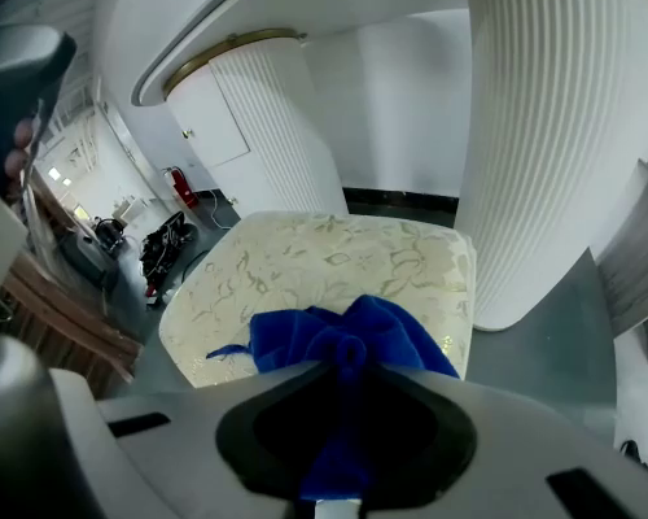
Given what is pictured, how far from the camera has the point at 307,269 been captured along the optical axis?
18.8 cm

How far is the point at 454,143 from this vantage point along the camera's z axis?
1.738 ft

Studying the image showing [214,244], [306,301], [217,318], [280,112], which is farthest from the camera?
[214,244]

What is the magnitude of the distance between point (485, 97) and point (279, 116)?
16.38 inches

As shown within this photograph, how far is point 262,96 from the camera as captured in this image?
1.173 ft

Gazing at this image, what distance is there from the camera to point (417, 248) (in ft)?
0.538

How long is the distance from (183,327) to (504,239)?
47.9cm

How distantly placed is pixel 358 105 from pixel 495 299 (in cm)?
75.9

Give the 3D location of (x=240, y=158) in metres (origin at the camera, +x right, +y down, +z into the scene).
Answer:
(-0.212, -0.247, 0.445)

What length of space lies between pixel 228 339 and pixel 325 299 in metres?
0.099

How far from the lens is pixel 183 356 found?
0.177 metres

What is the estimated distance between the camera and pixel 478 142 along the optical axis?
229 millimetres

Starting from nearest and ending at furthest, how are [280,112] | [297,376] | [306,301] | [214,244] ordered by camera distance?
[297,376]
[306,301]
[280,112]
[214,244]

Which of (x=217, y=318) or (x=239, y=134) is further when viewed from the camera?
(x=239, y=134)

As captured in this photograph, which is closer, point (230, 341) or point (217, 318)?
point (230, 341)

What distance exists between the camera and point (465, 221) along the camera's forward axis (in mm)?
332

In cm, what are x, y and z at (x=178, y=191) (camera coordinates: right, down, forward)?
(-147.4, -67.2, 170.8)

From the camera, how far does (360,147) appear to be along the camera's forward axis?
0.736m

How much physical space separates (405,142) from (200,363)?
82.6 cm

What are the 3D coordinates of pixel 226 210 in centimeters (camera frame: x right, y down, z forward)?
(-76.9, -37.6, 145.4)

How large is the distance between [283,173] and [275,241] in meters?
0.336

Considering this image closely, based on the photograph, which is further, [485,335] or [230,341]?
[485,335]

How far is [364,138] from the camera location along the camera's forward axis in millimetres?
697
